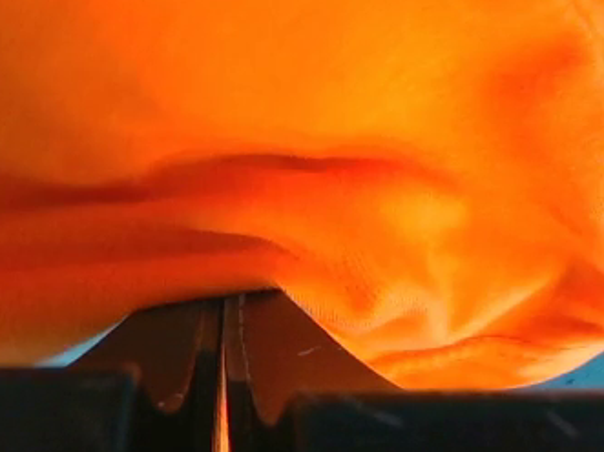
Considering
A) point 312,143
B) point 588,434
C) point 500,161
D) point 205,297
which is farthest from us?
point 500,161

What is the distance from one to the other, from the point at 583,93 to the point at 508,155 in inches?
0.72

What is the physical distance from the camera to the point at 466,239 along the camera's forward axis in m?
0.161

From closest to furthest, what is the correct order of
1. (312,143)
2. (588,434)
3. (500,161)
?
(588,434) → (312,143) → (500,161)

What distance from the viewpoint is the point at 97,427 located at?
0.109 ft

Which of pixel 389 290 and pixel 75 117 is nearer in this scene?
pixel 75 117

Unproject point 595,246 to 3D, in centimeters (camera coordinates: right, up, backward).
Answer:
(6.7, -0.4, -17.4)

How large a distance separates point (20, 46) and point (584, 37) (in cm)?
10.1

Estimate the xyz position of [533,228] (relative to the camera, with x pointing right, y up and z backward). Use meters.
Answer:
(0.052, 0.000, -0.168)

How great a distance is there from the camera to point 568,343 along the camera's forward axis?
19.5cm

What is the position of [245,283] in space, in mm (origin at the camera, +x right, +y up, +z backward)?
(-9, -9, -111)

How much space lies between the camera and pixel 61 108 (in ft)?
0.347

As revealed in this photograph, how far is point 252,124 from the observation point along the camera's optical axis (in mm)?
120

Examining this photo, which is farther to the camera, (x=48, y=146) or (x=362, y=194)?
(x=362, y=194)

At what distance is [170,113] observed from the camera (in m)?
0.113

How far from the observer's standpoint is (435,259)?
0.153 meters

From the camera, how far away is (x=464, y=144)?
5.61 inches

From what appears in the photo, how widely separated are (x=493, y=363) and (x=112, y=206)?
11.7cm

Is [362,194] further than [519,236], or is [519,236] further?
[519,236]

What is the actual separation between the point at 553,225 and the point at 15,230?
118 millimetres

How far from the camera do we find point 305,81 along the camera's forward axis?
0.119 metres

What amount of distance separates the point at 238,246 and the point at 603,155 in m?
0.083
